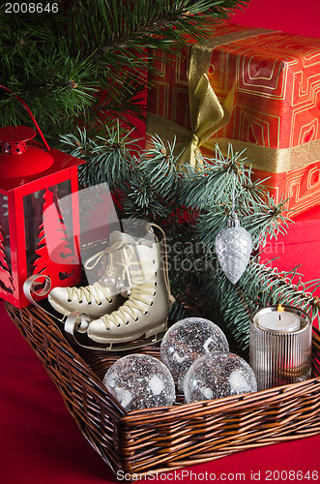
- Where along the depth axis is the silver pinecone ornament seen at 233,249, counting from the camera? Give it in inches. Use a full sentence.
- In camera coordinates, the silver pinecone ornament seen at 233,249 has a depth of 32.7 inches.
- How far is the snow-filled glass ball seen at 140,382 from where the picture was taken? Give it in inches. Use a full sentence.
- The range from the camera to the snow-filled glass ball seen at 140,382 is 30.3 inches.
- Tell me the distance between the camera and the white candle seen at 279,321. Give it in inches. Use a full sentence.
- Along the camera's viewing axis, the white candle seen at 279,321 is 32.0 inches out.
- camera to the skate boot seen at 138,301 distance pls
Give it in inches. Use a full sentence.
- The camera is separated from the skate boot seen at 138,301 by 34.6 inches.
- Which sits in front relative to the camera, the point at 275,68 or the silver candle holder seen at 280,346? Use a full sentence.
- The nearer to the camera, of the point at 275,68 and the silver candle holder seen at 280,346, is the silver candle holder seen at 280,346.
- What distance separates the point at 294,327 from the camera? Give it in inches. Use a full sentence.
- The estimated depth of the point at 294,327 from the camera is 31.6 inches.
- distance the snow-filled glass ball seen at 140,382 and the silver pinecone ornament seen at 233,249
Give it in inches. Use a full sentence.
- The estimated distance from the silver pinecone ornament seen at 233,249 to the snow-filled glass ball seen at 140,382 is 6.0 inches.
